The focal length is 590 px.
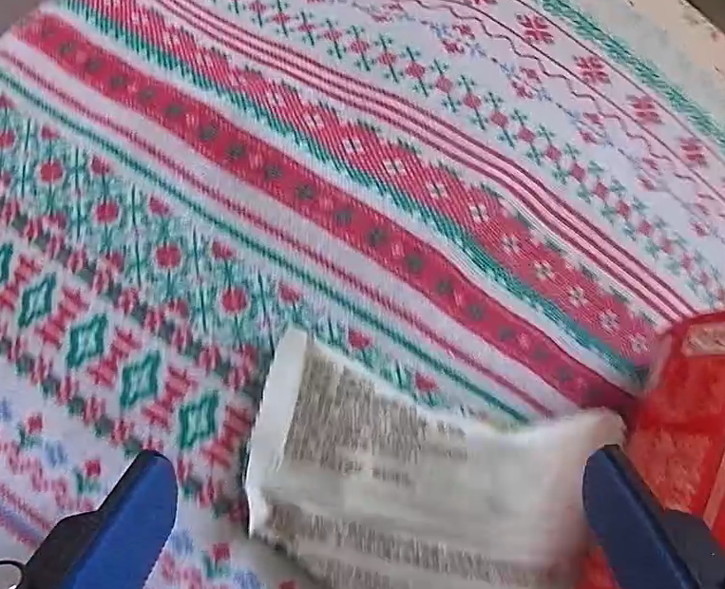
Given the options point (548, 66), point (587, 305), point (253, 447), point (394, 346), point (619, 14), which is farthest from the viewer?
point (619, 14)

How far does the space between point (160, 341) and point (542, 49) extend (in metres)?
0.183

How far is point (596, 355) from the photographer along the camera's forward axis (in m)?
0.180

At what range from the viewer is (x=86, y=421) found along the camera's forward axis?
13.5 centimetres

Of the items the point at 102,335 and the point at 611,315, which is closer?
the point at 102,335

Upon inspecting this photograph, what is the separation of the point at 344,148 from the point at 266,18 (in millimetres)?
66

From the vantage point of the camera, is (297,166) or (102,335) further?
(297,166)

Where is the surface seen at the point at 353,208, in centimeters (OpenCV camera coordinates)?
(-0.3, -2.5, 17.2)

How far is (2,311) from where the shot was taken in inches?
5.40

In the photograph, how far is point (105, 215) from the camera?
0.499 feet

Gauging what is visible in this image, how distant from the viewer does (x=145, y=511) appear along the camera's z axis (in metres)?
0.098

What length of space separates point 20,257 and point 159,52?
0.268ft

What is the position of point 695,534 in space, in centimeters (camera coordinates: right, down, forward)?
(5.3, 3.8, 7.7)

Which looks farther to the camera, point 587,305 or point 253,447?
point 587,305

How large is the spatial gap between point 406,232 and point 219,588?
0.113 meters

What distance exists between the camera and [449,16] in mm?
211

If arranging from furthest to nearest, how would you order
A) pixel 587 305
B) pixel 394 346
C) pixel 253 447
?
pixel 587 305, pixel 394 346, pixel 253 447

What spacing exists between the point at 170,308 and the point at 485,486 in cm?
9.3

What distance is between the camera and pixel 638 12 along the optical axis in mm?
247

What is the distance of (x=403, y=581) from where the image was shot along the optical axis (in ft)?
0.424

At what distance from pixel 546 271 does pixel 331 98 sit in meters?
0.091

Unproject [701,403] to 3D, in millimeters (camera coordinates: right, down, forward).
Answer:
(83, 27, 125)

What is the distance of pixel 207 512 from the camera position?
137 mm
